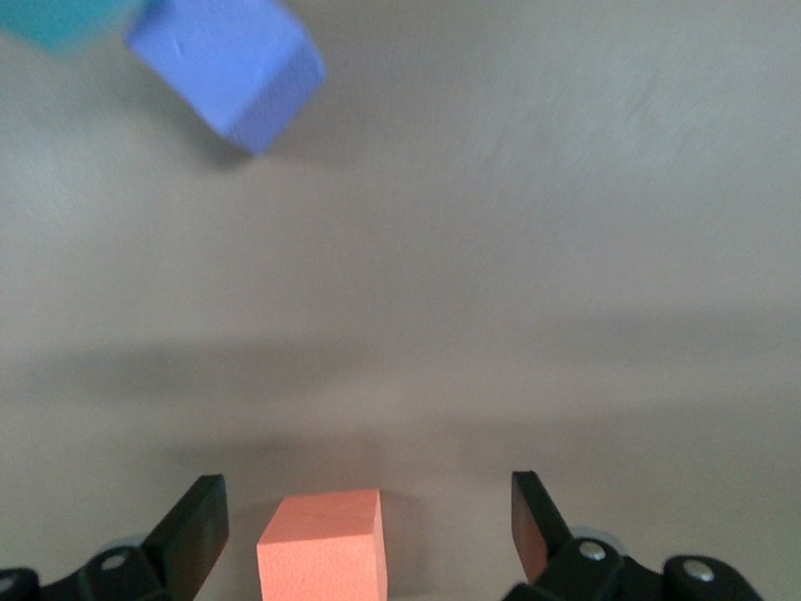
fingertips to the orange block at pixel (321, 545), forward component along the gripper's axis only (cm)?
approx. 4.7 cm
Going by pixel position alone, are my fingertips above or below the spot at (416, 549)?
above
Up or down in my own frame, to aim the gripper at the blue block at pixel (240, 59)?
up
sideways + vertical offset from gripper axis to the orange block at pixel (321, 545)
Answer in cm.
left: 2.6 cm, down: 5.6 cm
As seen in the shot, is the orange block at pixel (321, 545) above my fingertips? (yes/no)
no
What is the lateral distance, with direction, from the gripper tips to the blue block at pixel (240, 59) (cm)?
left: 5.5 cm
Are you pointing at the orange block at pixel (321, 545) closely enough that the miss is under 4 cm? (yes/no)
no
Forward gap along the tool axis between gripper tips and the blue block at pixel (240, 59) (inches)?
approx. 1.9 in
